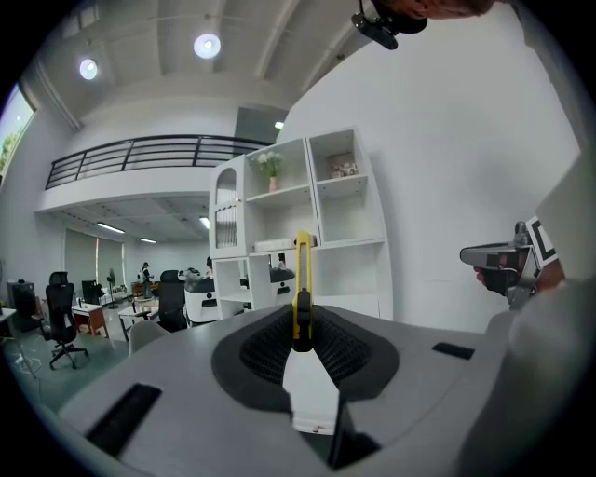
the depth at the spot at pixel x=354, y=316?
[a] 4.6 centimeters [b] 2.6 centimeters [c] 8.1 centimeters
c
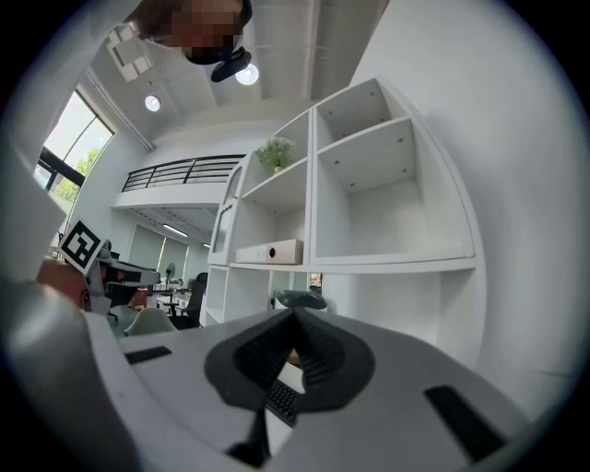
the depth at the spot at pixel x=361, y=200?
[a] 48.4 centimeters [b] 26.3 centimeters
a
